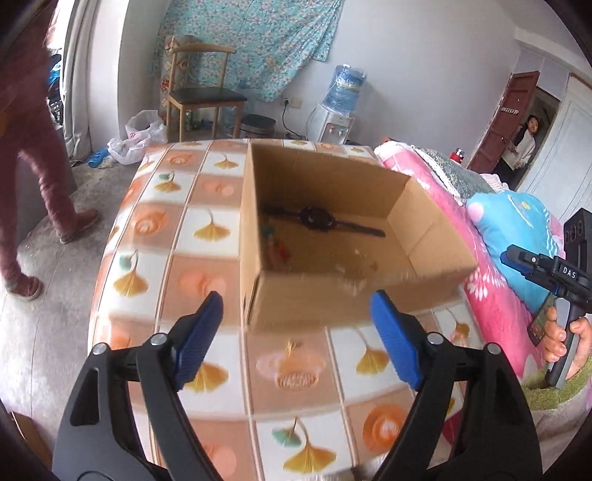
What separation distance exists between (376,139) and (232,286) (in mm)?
2285

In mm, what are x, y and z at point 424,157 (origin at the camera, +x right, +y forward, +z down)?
(490, 738, -302)

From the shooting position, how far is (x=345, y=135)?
1831 mm

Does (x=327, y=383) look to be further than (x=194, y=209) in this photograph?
No

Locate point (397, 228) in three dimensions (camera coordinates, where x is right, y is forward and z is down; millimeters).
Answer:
(201, 425, -15)

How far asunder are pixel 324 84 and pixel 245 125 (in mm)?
824

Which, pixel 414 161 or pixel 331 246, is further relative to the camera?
pixel 414 161

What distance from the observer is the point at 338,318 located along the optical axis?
0.245 meters

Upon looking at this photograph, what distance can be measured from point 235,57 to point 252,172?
180.9 centimetres

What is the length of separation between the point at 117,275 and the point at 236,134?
1.310 m

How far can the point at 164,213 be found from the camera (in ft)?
1.041

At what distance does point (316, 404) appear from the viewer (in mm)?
193

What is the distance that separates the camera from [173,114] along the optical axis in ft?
4.263

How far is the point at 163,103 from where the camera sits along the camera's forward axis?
50.49 inches

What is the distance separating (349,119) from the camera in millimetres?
1708

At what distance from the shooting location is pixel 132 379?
0.174 ft

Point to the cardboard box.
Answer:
(333, 300)

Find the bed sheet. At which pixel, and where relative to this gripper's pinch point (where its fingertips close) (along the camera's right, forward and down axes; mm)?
[207,229], offset (-134, 192, -44)

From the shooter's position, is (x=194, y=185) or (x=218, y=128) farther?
(x=218, y=128)
